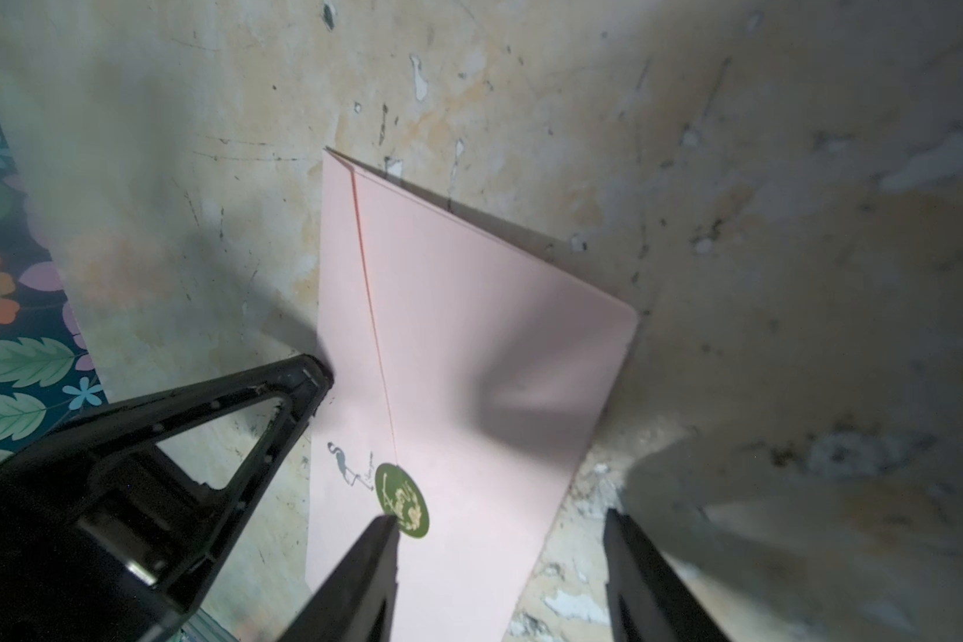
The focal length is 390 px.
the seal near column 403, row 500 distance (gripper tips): 7 cm
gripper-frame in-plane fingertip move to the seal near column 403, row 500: left by 3 cm / down by 4 cm
